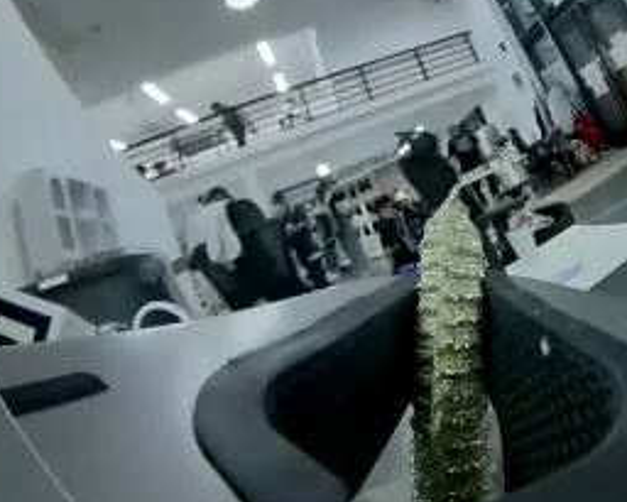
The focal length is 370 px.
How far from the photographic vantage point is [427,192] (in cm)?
162.7

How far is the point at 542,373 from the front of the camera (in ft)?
0.26

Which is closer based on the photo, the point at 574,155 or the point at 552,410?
the point at 552,410

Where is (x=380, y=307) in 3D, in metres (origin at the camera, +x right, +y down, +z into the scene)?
(0.016, 0.014, 0.098)

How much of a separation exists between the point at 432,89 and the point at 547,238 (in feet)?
16.22

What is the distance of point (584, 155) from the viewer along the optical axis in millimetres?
4303

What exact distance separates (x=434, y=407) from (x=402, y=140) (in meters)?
1.74

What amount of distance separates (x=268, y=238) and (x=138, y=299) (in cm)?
69.9

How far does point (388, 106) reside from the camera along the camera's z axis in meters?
5.74

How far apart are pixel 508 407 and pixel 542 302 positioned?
0.112 ft

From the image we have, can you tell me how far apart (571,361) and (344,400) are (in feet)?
0.17

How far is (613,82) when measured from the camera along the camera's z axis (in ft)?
11.52

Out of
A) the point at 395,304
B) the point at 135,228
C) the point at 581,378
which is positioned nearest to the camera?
the point at 581,378

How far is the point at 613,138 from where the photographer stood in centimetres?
401.5

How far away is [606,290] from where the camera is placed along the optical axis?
0.73m

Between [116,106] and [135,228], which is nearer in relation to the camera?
[135,228]

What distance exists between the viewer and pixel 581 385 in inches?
2.62

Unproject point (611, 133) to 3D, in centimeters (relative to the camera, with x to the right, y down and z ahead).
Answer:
(421.3, -140.5, 402.4)

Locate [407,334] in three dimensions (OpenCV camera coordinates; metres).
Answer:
(0.025, 0.025, 0.110)

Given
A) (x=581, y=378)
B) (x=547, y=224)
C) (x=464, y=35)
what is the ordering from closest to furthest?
(x=581, y=378) → (x=547, y=224) → (x=464, y=35)

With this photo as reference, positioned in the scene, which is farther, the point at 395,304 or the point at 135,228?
the point at 135,228

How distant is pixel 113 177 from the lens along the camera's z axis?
3.88 m
